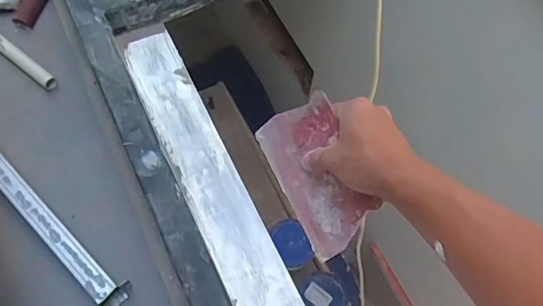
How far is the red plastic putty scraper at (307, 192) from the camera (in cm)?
50.0
